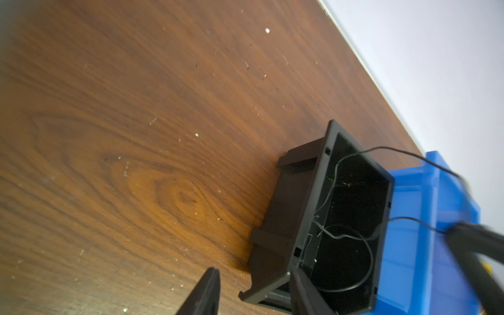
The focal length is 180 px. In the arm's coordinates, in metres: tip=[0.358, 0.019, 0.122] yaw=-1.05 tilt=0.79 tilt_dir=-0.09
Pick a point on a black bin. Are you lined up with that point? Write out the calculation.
Black bin: at (286, 196)
Going straight down, the gripper lands at: (203, 238)
Offset right in the picture ≈ 0.079 m
Offset up in the picture ≈ 0.040 m
Picture right, in the arm's axes = (cos(yaw), sin(yaw)) = (cos(-1.05), sin(-1.05)) = (0.498, -0.867)
Picture up, in the arm's axes = (-sin(yaw), cos(yaw)) = (0.867, 0.498)
Move = offset right × picture right + offset up × picture up = 0.079 × (0.498, -0.867) + 0.040 × (0.867, 0.498) = (0.074, -0.049) m
Goal = tip + move = (0.358, 0.019) + (0.074, -0.049) = (0.432, -0.030) m
Length of the move = √(0.074² + (-0.049)²) = 0.089 m
Lined up (within 0.02 m)? 0.089 ≥ 0.02, so no
